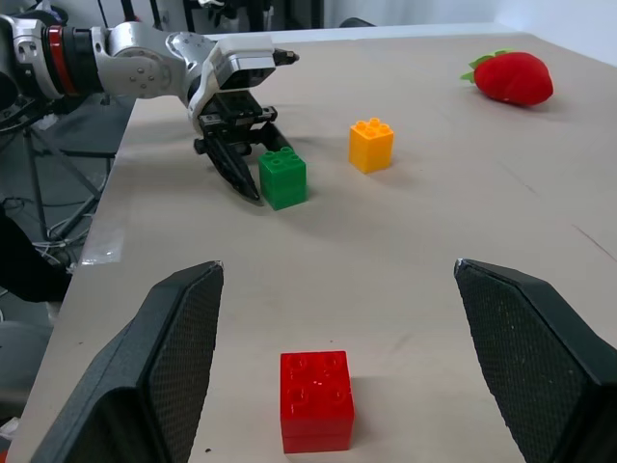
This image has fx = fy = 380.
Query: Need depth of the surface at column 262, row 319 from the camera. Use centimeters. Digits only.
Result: 23.7
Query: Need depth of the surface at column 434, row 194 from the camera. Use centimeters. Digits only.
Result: 34.9
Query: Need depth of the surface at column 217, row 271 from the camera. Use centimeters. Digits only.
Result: 9.4
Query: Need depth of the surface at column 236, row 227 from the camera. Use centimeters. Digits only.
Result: 31.0
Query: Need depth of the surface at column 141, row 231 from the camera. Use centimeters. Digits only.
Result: 30.6
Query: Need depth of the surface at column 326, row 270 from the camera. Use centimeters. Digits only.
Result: 27.1
